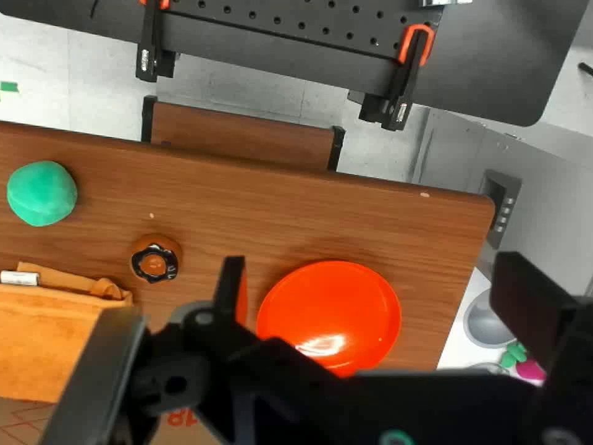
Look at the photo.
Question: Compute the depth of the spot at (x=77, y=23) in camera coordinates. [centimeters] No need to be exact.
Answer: 46

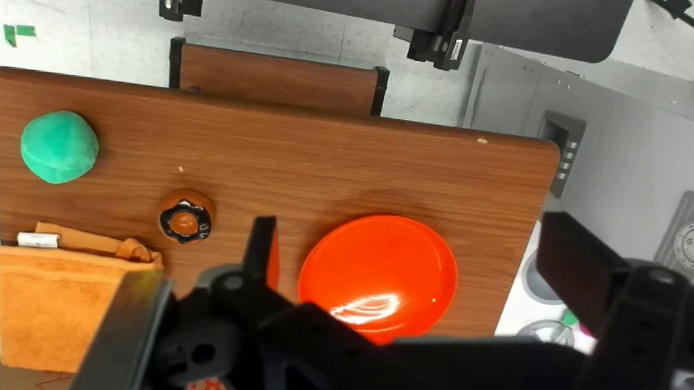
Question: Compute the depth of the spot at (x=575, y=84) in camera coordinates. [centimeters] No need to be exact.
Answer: 83

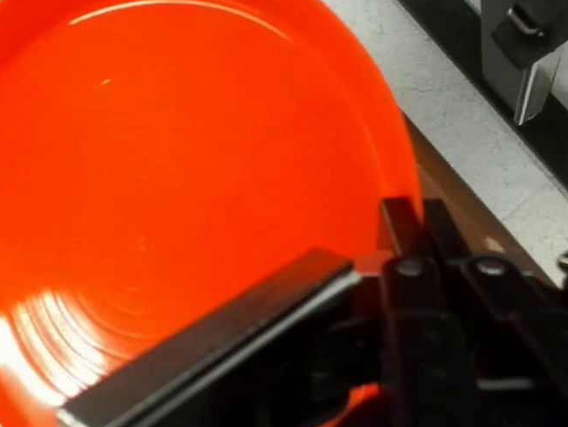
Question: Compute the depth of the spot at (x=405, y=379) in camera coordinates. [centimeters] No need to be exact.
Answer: 9

